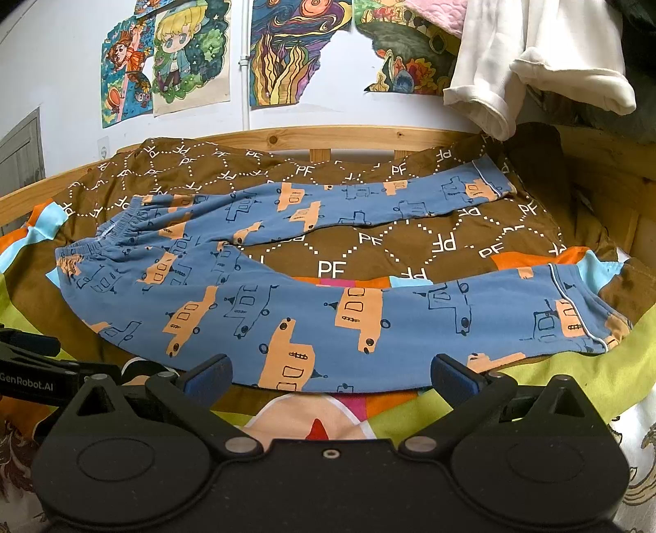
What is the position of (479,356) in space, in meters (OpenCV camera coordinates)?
(0.111, 0.056, 0.210)

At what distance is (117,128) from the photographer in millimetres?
717

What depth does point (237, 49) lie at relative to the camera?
1.959 feet

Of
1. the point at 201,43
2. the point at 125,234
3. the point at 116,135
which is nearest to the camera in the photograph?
the point at 125,234

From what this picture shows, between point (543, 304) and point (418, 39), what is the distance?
682 millimetres

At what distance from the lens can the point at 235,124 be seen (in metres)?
0.704

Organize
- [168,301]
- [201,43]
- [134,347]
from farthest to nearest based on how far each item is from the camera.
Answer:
[201,43] > [168,301] > [134,347]

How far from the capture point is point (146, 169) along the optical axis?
52.0 cm

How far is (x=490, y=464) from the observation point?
0.046 meters

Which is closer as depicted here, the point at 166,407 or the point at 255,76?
the point at 166,407

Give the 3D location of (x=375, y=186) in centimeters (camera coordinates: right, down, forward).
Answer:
(7.7, -17.5, 53.4)

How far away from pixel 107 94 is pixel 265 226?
34.06 inches

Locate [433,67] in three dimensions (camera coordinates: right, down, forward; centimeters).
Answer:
(24.3, -52.3, 57.8)

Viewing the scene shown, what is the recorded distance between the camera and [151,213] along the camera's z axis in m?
0.448

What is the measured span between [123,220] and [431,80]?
28.44 inches

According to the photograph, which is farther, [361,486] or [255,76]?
[255,76]

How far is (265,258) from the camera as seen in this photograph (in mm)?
392

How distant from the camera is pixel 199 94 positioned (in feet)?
2.181

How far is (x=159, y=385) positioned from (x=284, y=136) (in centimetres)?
68.7

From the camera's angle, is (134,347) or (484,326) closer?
(484,326)

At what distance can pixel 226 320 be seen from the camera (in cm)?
29.1

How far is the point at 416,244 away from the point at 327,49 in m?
0.563

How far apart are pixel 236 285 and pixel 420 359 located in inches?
8.15
